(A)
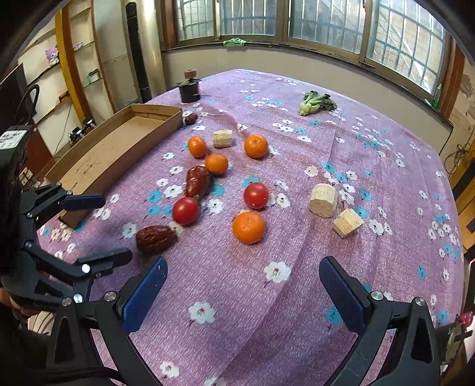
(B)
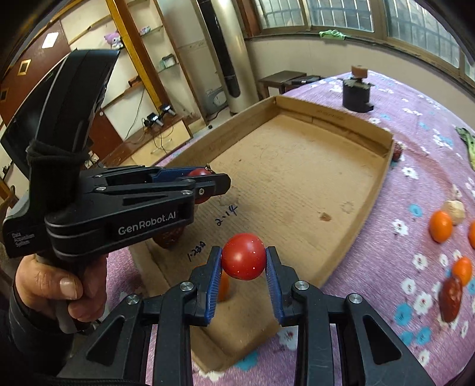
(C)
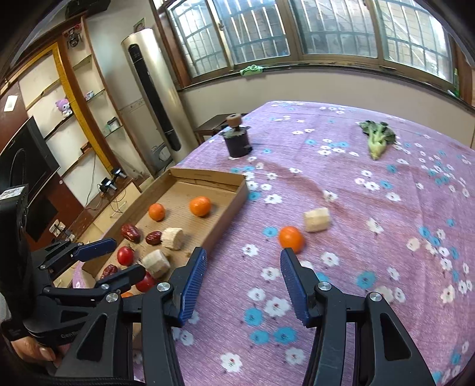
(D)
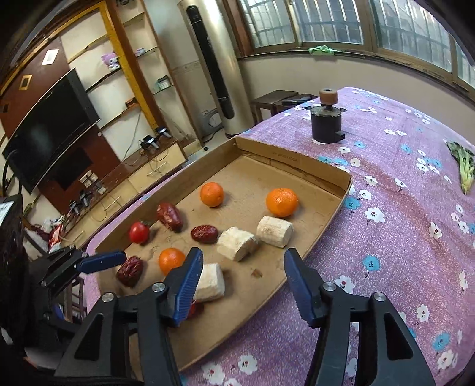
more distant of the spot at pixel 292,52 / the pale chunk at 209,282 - the spot at pixel 292,52
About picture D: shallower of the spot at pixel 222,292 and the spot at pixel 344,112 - the spot at pixel 222,292
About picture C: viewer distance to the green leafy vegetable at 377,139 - 299 mm
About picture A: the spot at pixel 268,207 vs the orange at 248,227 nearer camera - the orange at 248,227
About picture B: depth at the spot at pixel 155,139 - 1442 mm
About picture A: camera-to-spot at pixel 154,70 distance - 1356 mm
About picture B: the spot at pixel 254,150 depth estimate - 243 mm
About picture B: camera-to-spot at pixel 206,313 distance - 66 mm
